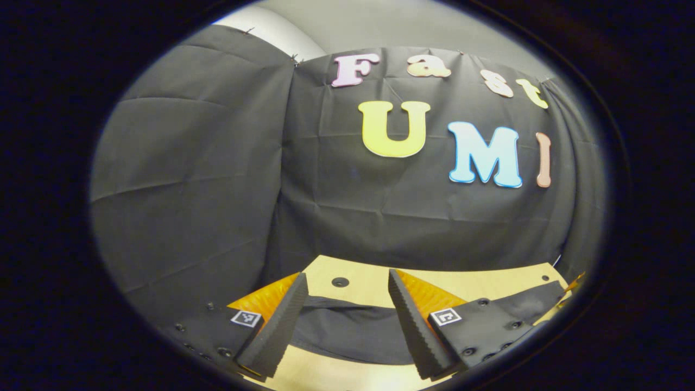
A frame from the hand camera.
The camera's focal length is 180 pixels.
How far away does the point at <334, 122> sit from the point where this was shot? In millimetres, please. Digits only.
906
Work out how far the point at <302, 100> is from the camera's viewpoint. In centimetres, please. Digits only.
100
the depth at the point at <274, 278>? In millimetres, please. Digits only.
1232
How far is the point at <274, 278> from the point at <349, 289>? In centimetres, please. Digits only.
104
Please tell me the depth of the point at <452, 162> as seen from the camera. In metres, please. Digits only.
0.66
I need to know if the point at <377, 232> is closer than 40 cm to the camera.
no
